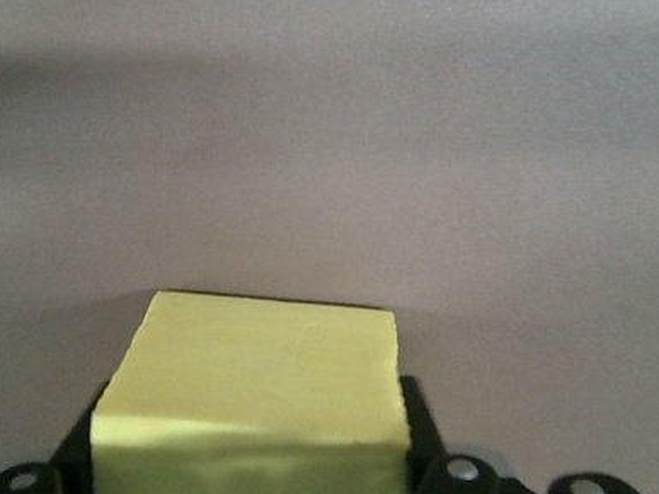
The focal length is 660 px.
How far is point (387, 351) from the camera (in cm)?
14.9
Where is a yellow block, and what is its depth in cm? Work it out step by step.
Position in the image: (251, 436)
Opposite edges: (92, 430), (407, 430)
Apparent size = 407 − 92 = 315 px
Physical size ≈ 5.8 cm
Depth = focal length × physical size / apparent size = 660 × 5.8 / 315 = 12.2 cm
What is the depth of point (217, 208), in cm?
16.9
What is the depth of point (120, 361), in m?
0.180
